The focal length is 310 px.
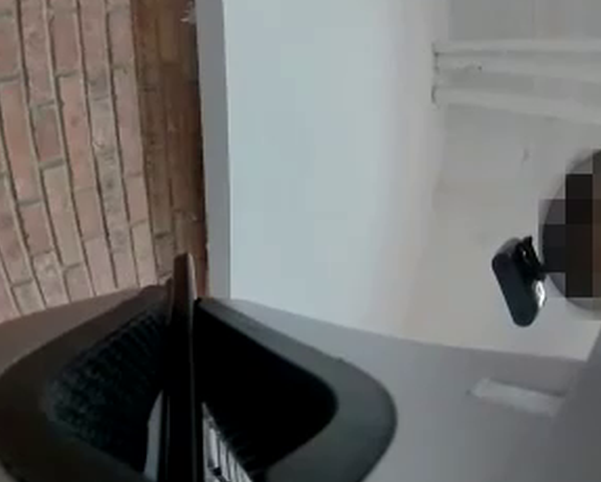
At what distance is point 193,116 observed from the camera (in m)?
0.679

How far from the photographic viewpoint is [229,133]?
0.618 meters

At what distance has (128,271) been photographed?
2.367ft

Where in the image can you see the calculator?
[185, 428]

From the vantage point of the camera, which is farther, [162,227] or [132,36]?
[162,227]

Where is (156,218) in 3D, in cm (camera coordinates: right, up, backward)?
(-34.2, 4.1, -71.9)

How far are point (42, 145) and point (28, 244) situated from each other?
215 mm

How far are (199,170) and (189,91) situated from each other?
0.208m

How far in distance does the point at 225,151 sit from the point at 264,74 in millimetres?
195

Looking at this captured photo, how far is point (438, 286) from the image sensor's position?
7.479 ft

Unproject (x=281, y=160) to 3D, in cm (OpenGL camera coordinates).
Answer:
(-4.0, 19.4, -77.4)

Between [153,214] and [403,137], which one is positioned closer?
[153,214]

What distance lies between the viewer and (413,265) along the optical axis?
7.137 ft

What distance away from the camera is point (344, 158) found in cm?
101.2

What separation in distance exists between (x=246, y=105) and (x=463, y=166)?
1667 millimetres

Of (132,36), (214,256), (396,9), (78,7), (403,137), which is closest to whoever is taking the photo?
(78,7)

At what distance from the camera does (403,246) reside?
6.040ft

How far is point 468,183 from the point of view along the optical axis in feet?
6.292
